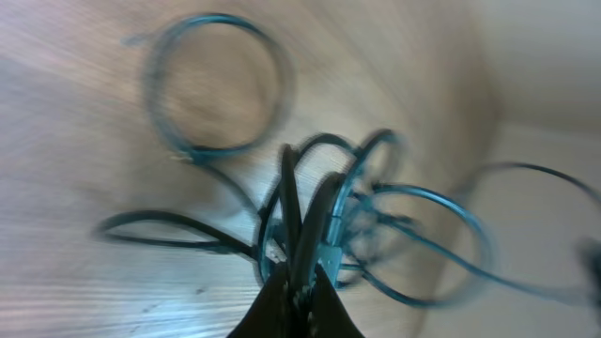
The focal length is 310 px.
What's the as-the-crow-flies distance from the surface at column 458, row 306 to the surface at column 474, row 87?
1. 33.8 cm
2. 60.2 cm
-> 2
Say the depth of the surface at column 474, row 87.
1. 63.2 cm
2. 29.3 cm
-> 1
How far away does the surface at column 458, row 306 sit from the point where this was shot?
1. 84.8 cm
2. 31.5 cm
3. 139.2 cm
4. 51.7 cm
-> 1
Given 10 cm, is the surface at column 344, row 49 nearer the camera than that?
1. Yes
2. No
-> 2
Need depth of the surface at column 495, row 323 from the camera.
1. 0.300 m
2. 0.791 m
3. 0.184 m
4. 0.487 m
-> 2
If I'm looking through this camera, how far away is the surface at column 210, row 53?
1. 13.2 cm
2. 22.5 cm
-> 2
